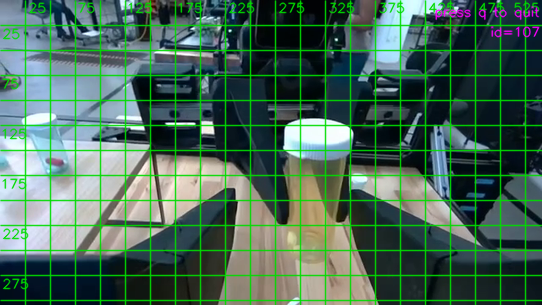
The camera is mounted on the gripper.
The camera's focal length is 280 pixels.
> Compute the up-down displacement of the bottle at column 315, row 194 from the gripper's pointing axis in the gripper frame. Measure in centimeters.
In the tool frame, the up-or-down offset from the tool line to the bottle at column 315, row 194 is 0.3 cm up.
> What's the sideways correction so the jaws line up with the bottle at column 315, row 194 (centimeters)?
The left/right gap between the gripper fingers and the bottle at column 315, row 194 measures 0.7 cm right.
